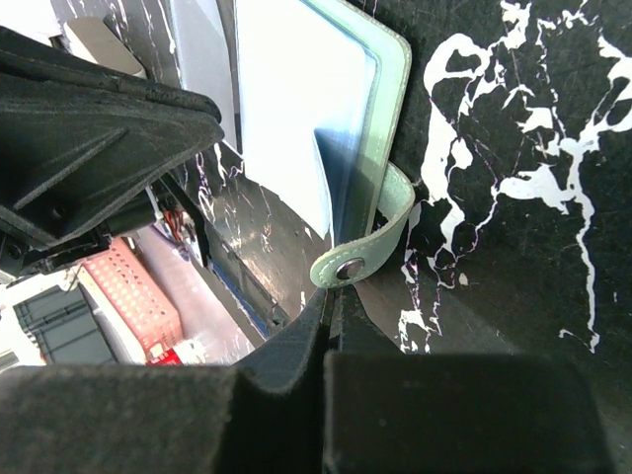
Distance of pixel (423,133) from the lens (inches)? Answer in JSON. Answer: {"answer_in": 5.0}
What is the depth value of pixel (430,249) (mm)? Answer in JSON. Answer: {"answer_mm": 146}
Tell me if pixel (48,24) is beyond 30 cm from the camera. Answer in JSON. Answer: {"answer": true}
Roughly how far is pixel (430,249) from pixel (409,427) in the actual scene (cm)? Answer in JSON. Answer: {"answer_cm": 12.2}
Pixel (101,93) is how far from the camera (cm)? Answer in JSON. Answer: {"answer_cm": 16.1}
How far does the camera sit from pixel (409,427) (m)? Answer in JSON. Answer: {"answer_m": 0.029}
